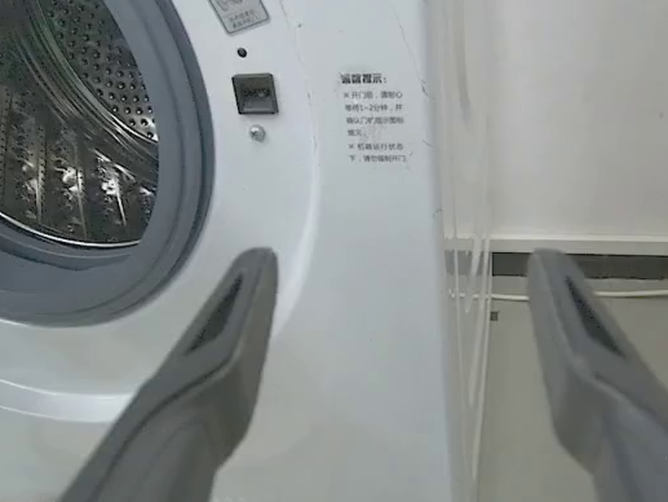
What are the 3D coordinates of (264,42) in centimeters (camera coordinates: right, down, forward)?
(-3.5, -11.0, 34.9)

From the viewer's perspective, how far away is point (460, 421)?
0.456m

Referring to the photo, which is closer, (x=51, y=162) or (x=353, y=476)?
(x=353, y=476)

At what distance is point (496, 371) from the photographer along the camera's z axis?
0.809 m

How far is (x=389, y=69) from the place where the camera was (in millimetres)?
317

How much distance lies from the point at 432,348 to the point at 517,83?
51.6 cm

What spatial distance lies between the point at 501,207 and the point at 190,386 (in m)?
0.834

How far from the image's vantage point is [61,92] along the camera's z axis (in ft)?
1.667

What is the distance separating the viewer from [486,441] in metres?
0.724

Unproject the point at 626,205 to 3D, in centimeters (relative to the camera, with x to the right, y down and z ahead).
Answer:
(39.1, -6.4, 83.1)

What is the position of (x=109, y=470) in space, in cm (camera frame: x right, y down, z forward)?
(-2.7, 2.7, 7.9)

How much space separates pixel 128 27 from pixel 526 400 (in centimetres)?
60.3

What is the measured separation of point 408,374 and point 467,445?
0.486 ft

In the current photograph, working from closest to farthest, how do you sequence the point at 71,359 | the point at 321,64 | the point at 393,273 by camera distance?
the point at 321,64
the point at 393,273
the point at 71,359

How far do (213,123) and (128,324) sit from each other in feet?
0.592

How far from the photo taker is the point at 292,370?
1.419ft

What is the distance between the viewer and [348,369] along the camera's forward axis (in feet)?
1.372

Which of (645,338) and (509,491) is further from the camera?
(645,338)

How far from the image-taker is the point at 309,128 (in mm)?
364

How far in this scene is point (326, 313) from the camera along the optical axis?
1.315 feet

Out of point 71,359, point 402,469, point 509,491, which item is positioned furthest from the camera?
point 509,491

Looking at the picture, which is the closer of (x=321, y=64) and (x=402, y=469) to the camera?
(x=321, y=64)

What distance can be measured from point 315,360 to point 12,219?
323 millimetres
